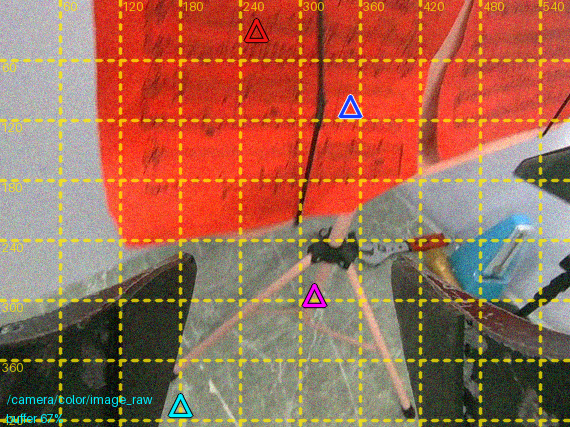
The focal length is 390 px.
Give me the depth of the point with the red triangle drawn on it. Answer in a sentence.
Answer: Measured from the camera, the point with the red triangle drawn on it is 0.185 m away.
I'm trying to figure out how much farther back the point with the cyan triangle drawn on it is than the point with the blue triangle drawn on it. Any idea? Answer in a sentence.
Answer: Along the optical axis, the point with the cyan triangle drawn on it is offset behind the point with the blue triangle drawn on it by 0.329 m.
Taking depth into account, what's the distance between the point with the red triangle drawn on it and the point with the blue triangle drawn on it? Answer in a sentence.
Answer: Straight-line distance, the point with the red triangle drawn on it to the point with the blue triangle drawn on it: 0.084 m.
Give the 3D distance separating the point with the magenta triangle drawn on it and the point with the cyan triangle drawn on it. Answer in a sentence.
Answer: The real-world distance between the point with the magenta triangle drawn on it and the point with the cyan triangle drawn on it is approximately 0.256 m.
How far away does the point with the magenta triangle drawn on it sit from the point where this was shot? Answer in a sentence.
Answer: By my estimate, the point with the magenta triangle drawn on it is 0.592 m from the camera.
